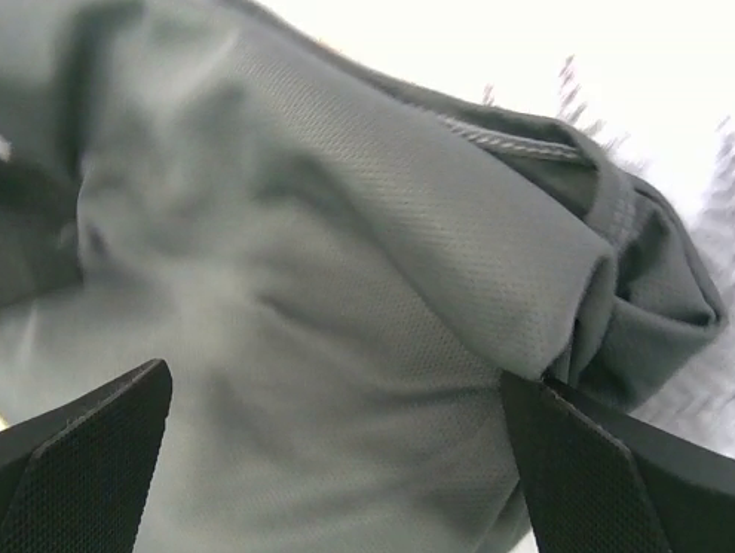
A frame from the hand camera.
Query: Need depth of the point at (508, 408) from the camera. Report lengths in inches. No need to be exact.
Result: 6
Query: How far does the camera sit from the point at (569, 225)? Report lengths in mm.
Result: 125
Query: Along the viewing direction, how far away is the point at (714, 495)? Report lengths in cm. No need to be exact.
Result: 7
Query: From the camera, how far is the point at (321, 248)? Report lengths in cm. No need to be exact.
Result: 16
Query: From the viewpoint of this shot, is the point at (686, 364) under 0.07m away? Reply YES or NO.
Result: NO
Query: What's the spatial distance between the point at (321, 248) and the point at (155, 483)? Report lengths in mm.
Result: 111
